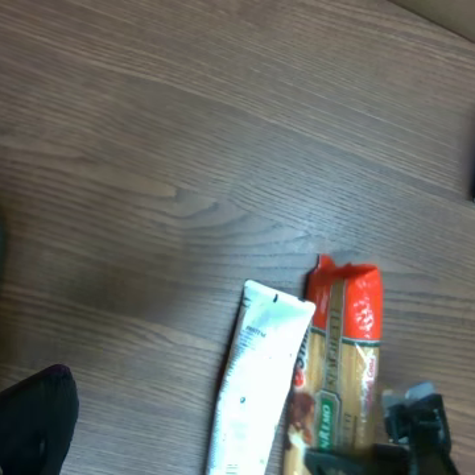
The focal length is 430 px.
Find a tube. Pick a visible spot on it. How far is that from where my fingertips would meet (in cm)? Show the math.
Where the fingertips would meet: at (291, 390), depth: about 9.5 cm
Tube: at (273, 318), depth: about 39.2 cm
Forward = object depth - fingertip depth = 39.2 - 9.5 = 29.7 cm
Right of the fingertips: about -1.9 cm
Down from the fingertips: about 3.9 cm
Straight-line distance = sqrt(forward^2 + right^2 + down^2) = sqrt(29.7^2 + (-1.9)^2 + 3.9^2) = 30.0 cm
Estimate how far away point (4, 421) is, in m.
0.075
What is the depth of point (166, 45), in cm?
38.5
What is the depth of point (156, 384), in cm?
38.4
